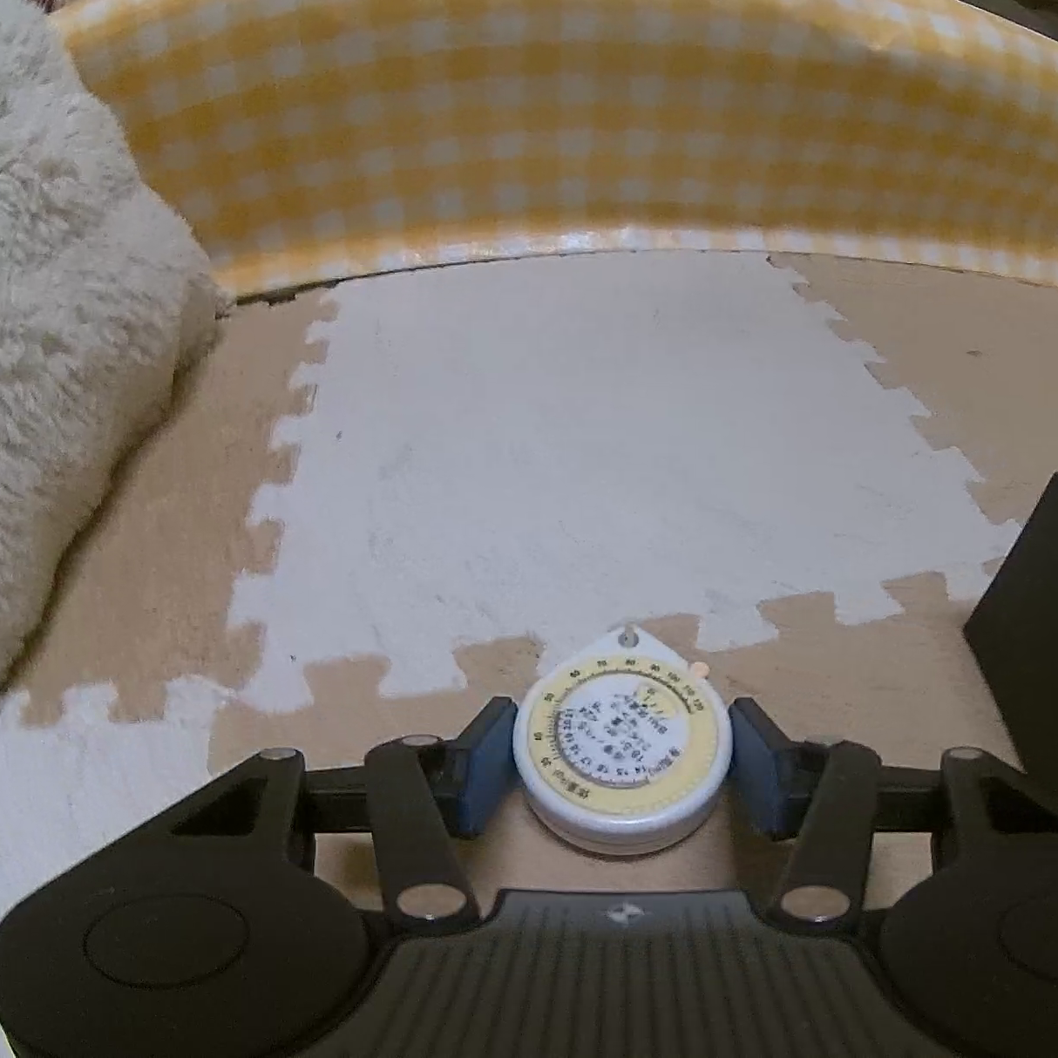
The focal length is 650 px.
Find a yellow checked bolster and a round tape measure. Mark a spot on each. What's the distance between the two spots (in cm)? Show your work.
Yellow checked bolster: pixel (342, 99), depth ≈ 26.8 cm
Round tape measure: pixel (622, 741), depth ≈ 13.5 cm
Gap in the image plane ≈ 33.2 cm
Depth gap = 26.8 - 13.5 = 13.3 cm
Straight-line distance = √(gap in the image plane² + depth gap²) = √(33.2² + 13.3²) = 35.8 cm
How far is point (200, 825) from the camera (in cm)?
7.3
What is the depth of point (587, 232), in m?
0.39
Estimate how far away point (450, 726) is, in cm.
17.1
